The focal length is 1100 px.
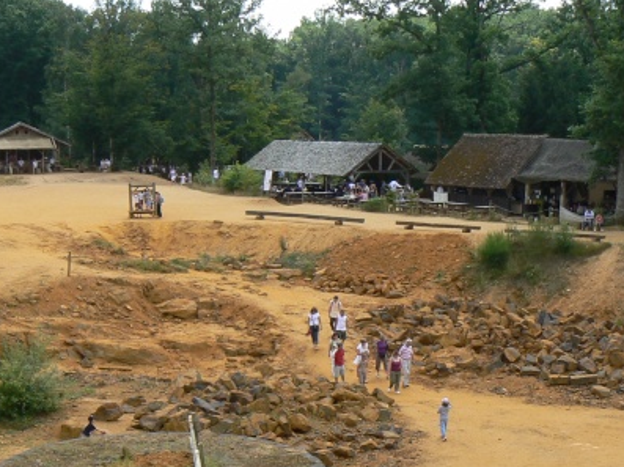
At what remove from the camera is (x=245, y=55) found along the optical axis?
60.7m

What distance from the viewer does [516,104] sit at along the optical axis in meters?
54.5

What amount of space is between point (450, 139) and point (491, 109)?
7.56 feet

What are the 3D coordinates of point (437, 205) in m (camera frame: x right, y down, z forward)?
(5.22, -1.15, 46.28)

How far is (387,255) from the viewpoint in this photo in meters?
39.1

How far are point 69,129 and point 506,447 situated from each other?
4509cm

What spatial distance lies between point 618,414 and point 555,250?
11.0 meters

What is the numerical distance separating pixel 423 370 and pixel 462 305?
5.78 m

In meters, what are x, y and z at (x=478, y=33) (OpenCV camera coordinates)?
(7.55, -9.03, 51.23)

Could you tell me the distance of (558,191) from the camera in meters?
44.3

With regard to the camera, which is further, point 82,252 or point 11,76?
point 11,76

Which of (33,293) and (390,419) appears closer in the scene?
(390,419)

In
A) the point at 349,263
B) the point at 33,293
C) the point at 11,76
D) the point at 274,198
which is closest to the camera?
the point at 33,293

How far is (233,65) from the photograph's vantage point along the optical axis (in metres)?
59.7

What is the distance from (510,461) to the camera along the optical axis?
22580 mm

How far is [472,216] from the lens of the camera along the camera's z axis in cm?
4467

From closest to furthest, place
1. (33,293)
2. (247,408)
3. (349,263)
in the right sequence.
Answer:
(247,408)
(33,293)
(349,263)

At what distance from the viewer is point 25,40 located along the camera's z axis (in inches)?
2764

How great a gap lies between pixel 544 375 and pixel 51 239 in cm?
1978

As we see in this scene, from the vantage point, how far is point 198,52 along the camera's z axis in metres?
59.3

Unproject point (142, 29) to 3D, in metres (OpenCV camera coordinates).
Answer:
(-9.88, -11.83, 64.62)

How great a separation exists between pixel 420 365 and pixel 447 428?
5.57 m

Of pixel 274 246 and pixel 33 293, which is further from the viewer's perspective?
pixel 274 246
